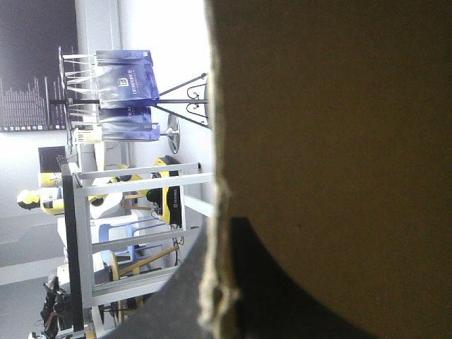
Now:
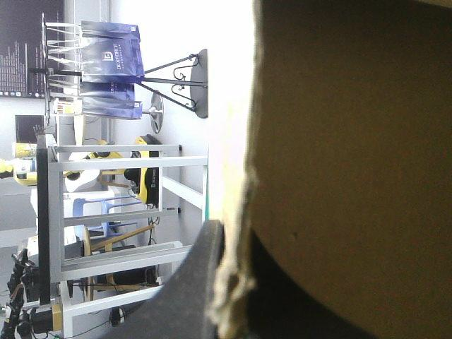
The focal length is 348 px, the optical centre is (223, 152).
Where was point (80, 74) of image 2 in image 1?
[98, 102]
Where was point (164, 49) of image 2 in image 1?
[177, 71]
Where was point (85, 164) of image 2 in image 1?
[108, 188]
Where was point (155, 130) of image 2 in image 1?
[173, 150]
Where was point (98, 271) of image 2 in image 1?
[127, 294]
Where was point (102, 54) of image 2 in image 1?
[117, 81]
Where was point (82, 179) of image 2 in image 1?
[106, 205]
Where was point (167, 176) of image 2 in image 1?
[188, 194]
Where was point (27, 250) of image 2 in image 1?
[57, 278]
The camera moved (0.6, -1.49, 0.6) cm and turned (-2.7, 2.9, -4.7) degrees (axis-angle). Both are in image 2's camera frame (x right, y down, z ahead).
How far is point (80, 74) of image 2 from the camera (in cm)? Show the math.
In image 1: (98, 102)
Lens distortion: small
Corrected for the turn = (98, 102) rotated by (2.7, -2.9, 4.7) degrees = (82, 73)
Parallax in x = 82 − 80 = 2 px, too small to triangulate
Depth by eye ≈ 226.0 cm
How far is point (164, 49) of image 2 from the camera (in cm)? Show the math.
In image 1: (177, 71)
Lens distortion: small
Corrected for the turn = (177, 71) rotated by (2.7, -2.9, 4.7) degrees = (166, 49)
Parallax in x = 166 − 164 = 2 px, too small to triangulate
Depth by eye ≈ 325.9 cm
